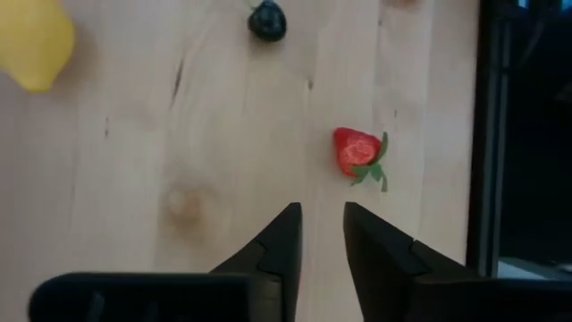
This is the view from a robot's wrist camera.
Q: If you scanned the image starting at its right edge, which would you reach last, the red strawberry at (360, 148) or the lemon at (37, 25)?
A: the lemon
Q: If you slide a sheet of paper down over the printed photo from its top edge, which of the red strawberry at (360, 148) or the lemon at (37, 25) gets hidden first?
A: the lemon
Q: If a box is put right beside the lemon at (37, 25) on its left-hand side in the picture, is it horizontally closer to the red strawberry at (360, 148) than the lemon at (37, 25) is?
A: no
